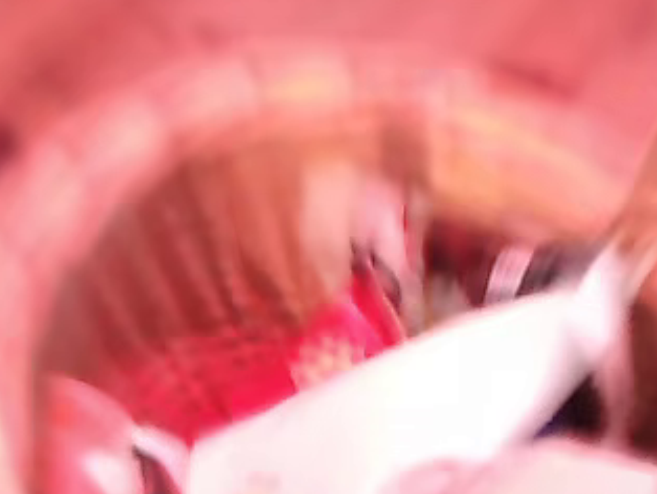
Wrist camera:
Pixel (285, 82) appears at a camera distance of eleven inches.
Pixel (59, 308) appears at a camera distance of ten inches.
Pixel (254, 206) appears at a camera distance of twelve inches.
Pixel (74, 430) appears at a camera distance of ten inches.
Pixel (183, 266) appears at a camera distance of twelve inches.
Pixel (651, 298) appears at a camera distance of nine inches.
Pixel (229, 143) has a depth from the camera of eleven inches.
